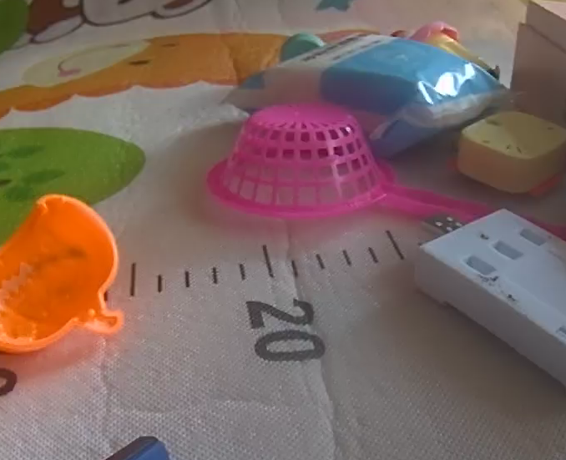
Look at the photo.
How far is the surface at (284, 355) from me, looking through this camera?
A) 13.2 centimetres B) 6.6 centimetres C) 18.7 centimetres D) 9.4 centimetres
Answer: C
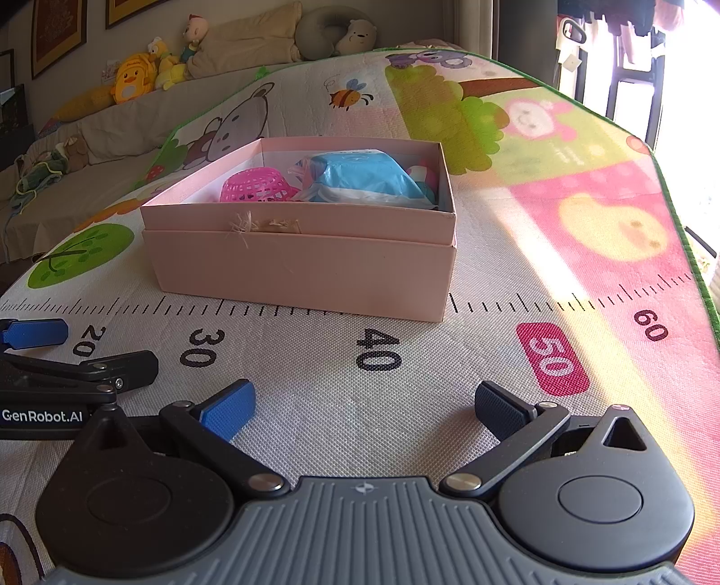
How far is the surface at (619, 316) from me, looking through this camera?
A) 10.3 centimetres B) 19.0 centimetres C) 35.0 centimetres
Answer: B
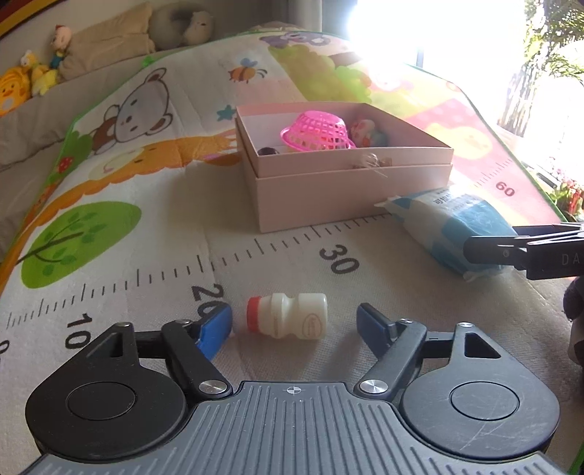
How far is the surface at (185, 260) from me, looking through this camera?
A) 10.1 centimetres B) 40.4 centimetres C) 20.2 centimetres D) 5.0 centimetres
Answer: C
